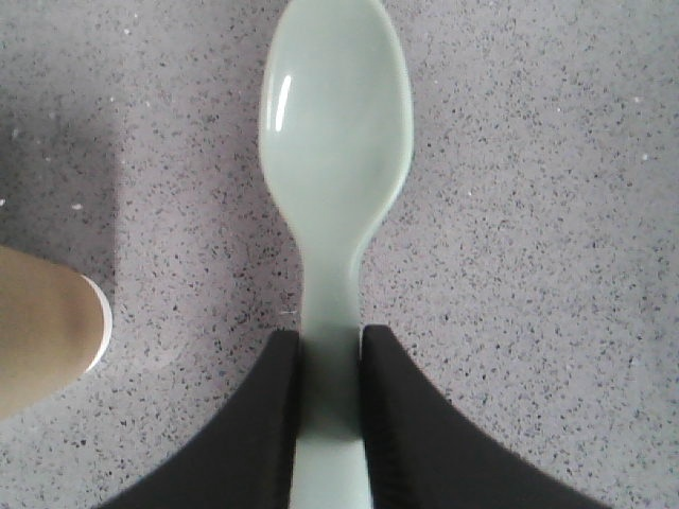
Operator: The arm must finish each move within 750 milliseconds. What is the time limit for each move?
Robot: 750 milliseconds
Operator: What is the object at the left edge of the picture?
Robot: It is a tan, rounded object that looks like part of a cup or tube.
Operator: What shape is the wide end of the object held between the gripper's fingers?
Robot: A rounded oval
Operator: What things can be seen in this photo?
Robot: A pale green spoon, a tan rounded object, dark gripper fingers and a speckled grey surface
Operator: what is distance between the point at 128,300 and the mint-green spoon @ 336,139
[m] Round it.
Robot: Approx. 0.19m
